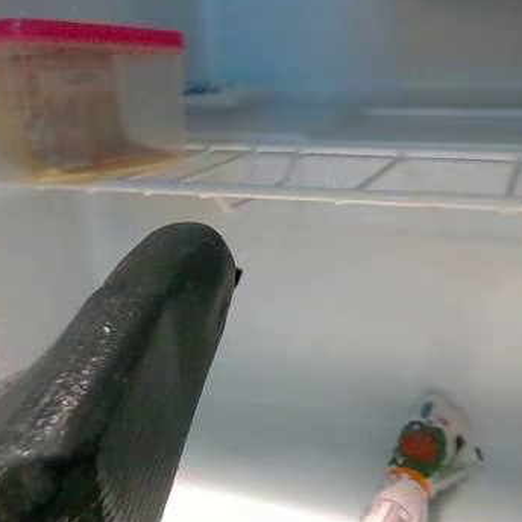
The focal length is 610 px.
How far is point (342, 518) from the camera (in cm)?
31.6
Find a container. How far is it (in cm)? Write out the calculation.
Pixel: (79, 99)
Edge pixels: (69, 22), (69, 178)
Size in the image = 178 - 22 = 156 px
Actual size ~ 6.8 cm
Distance = focal length * actual size / size in the image = 610 * 6.8 / 156 = 26.6 cm
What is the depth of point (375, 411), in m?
0.367
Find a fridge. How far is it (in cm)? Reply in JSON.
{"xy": [493, 72], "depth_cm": 42.6}
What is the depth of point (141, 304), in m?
0.071
